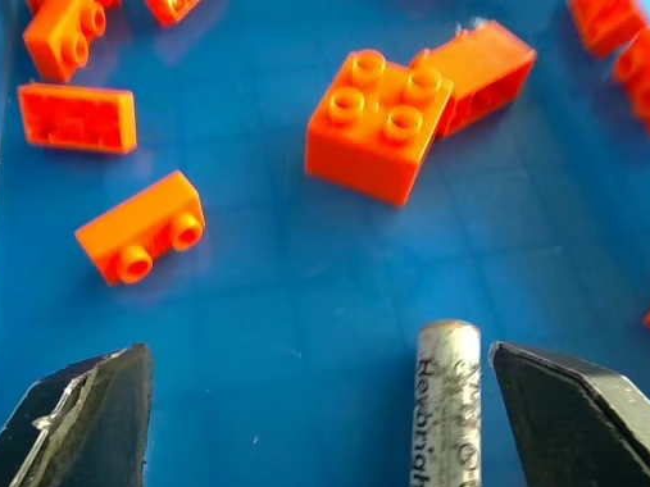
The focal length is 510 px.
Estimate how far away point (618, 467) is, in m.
0.064
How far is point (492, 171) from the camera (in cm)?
14.8
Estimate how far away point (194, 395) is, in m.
0.122
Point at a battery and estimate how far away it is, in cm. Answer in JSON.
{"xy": [445, 460], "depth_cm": 10.5}
